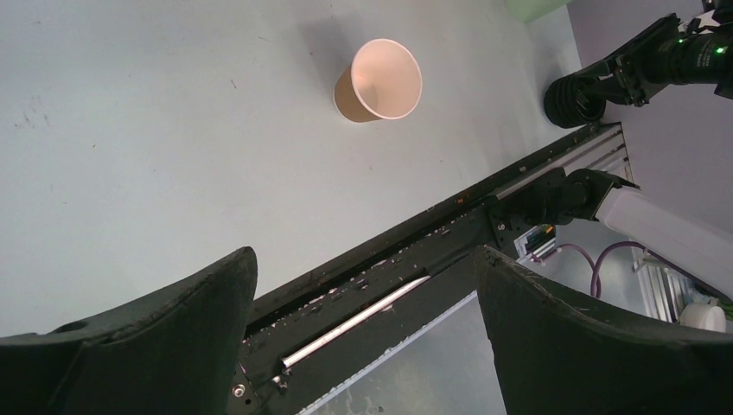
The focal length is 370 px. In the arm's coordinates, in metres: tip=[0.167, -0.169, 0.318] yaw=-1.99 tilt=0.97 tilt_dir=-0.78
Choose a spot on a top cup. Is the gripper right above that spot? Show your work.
Top cup: pixel (378, 92)
Going straight down, the gripper lands at: (244, 226)
Offset right in the picture: about 0.169 m
Offset up in the picture: about 0.173 m
Picture right, in the arm's axes = (cos(yaw), sin(yaw)) = (cos(-1.99), sin(-1.99)) = (-0.407, -0.913)
Picture up, in the arm's axes = (-sin(yaw), cos(yaw)) = (0.913, -0.407)
Move = offset right * picture right + offset up * picture up = 0.169 * (-0.407, -0.913) + 0.173 * (0.913, -0.407) = (0.089, -0.225) m
Goal = tip + move = (0.167, -0.169) + (0.089, -0.225) = (0.256, -0.394) m
Length of the move = sqrt(0.089^2 + (-0.225)^2) = 0.242 m
Lined up (within 0.02 m)? 0.242 >= 0.02, so no
